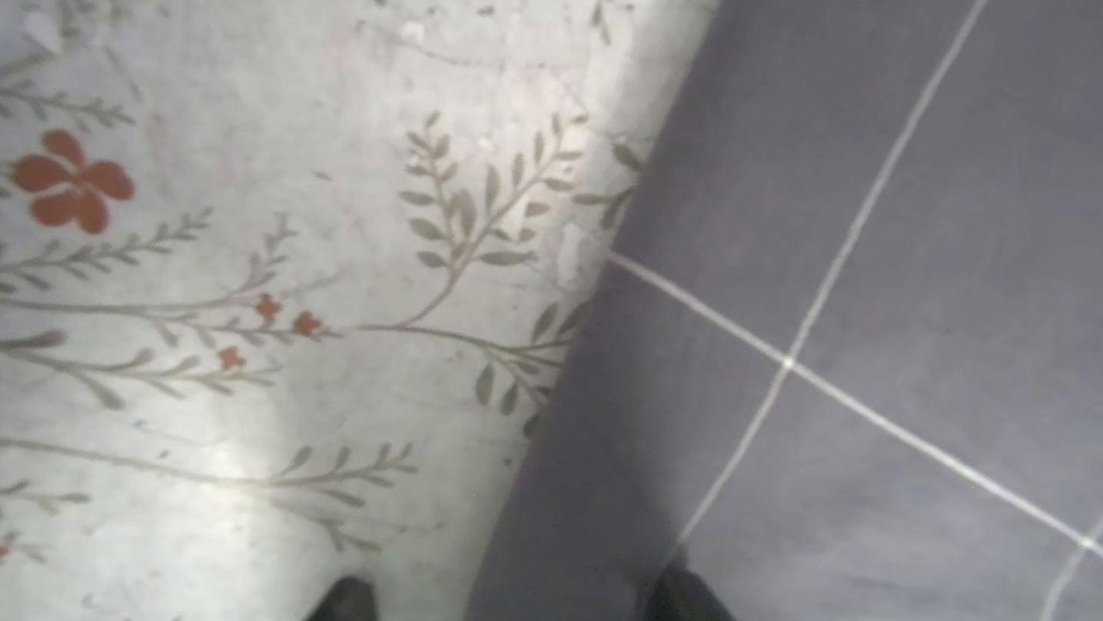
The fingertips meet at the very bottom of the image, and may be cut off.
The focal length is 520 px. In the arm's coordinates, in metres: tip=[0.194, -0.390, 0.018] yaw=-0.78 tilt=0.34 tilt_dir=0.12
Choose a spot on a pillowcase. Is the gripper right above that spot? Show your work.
Pillowcase: pixel (930, 246)
Where the gripper would land: (507, 596)
Gap right in the image ≈ 0.068 m
Gap up in the image ≈ 0.061 m
Image right, in the arm's axes = (cos(yaw), sin(yaw)) = (cos(-0.78), sin(-0.78)) = (0.711, -0.703)
Image up, in the arm's axes = (-sin(yaw), cos(yaw)) = (0.703, 0.711)
Move = gap right × image right + gap up × image up = 0.068 × (0.711, -0.703) + 0.061 × (0.703, 0.711) = (0.091, -0.004) m
New position = tip + move = (0.194, -0.390) + (0.091, -0.004) = (0.285, -0.394) m
Distance to move = √(0.091² + (-0.004)²) = 0.091 m
Lined up (within 0.02 m)? 0.091 ≥ 0.02, so no
